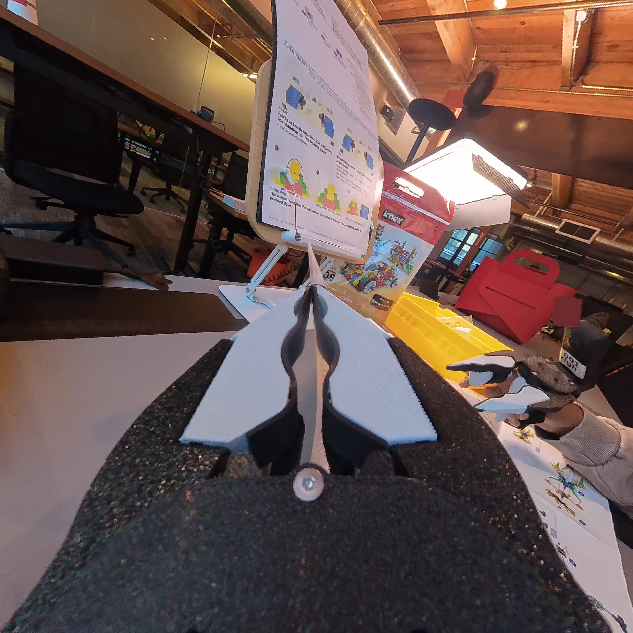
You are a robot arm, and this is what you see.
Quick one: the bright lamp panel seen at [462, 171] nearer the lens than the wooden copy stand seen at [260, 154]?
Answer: Nope.
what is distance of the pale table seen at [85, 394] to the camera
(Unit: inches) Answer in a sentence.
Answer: Along the camera's viewing axis, the pale table seen at [85, 394] is 9.0 in out.
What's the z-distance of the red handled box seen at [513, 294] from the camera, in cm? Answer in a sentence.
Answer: In this image, the depth of the red handled box seen at [513, 294] is roughly 106.6 cm.
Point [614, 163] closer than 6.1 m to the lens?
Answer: Yep.
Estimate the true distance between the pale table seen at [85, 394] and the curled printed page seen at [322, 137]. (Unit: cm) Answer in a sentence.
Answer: Measured in 3D, the distance from the pale table seen at [85, 394] to the curled printed page seen at [322, 137] is 45.2 cm.
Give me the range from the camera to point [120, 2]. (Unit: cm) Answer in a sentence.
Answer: The camera is separated from point [120, 2] by 237.1 cm.
